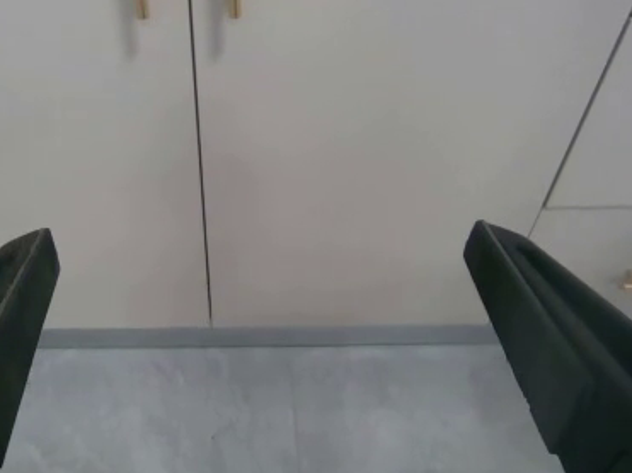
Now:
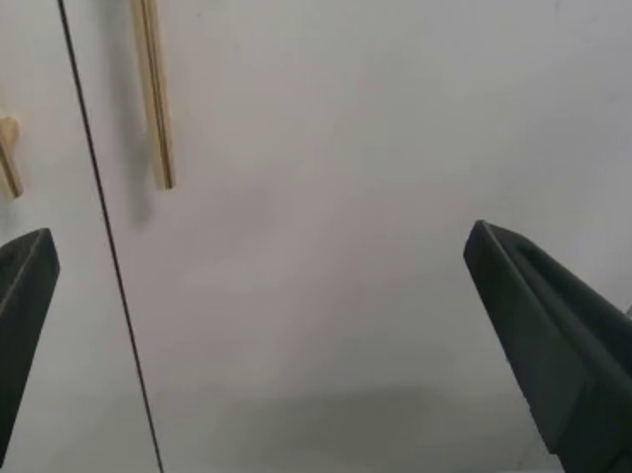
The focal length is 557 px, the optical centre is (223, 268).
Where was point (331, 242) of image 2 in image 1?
[333, 71]
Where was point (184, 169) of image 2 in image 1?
[245, 5]
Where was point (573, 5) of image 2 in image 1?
out of view
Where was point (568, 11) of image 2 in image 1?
out of view
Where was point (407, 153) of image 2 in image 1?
[381, 5]
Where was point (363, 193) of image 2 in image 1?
[354, 33]
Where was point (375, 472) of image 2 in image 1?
[370, 309]
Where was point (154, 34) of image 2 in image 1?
out of view
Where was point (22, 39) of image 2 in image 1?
out of view
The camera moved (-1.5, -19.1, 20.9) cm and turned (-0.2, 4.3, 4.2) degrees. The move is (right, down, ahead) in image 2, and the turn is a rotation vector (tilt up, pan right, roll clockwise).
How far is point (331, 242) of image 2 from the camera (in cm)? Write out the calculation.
Match in image 1: (333, 71)
Lens distortion: small
Corrected for the turn = (333, 71) rotated by (0.2, -4.3, -4.2) degrees = (276, 65)
Parallax in y = 65 − 242 = -177 px
Pixels from centre = 65 − 268 = -203 px
Depth = (focal length × move down − pixels from centre × move ahead) / parallax = (557 × (-19.1) − (-203) × 20.9) / (-177) = (-10638.7 − (-4242.7)) / (-177) = -6396 / (-177) = 36.1 cm
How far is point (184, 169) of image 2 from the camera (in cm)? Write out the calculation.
Match in image 1: (245, 5)
Lens distortion: small
Corrected for the turn = (245, 5) rotated by (0.2, -4.3, -4.2) degrees = (184, 3)
Parallax in y = 3 − 169 = -166 px
Pixels from centre = 3 − 268 = -265 px
Depth = (focal length × move down − pixels from centre × move ahead) / parallax = (557 × (-19.1) − (-265) × 20.9) / (-166) = (-10638.7 − (-5538.5)) / (-166) = -5100.2 / (-166) = 30.7 cm
